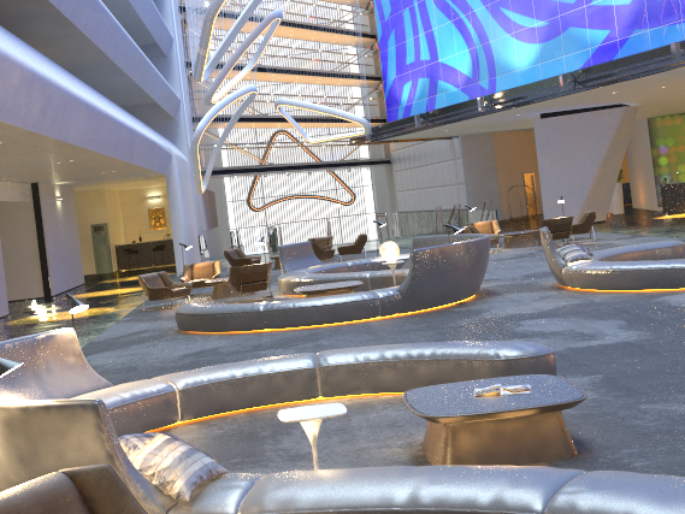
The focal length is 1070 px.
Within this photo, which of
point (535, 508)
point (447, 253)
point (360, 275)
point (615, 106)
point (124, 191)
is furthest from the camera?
point (124, 191)

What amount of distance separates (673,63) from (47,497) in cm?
2464

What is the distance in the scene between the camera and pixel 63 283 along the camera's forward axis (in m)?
33.0

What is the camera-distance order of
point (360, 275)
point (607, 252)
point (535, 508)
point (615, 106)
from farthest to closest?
1. point (615, 106)
2. point (360, 275)
3. point (607, 252)
4. point (535, 508)

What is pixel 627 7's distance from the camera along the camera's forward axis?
30557 mm

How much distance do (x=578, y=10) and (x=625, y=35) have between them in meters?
2.40

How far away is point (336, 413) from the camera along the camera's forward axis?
6.37m

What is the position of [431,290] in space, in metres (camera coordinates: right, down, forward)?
(1.35, 0.51, 16.47)

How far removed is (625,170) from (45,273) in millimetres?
40346

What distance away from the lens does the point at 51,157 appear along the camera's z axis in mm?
21811

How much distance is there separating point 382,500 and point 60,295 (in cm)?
2758

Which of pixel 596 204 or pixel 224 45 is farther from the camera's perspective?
pixel 596 204

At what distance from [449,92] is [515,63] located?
16.4 ft

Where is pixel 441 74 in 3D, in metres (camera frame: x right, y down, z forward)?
(3.82, -7.11, 41.57)

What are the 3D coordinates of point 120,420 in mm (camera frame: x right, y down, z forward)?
(-1880, 1390, 9006)

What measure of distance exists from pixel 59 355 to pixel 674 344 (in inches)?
242

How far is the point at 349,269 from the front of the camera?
24670 millimetres

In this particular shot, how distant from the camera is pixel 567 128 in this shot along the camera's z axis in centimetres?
3854

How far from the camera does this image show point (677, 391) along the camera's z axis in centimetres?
890

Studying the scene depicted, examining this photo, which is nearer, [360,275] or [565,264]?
[565,264]

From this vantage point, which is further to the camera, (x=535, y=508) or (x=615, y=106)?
(x=615, y=106)

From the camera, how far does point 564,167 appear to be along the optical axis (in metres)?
38.6

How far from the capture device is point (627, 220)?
37.7m
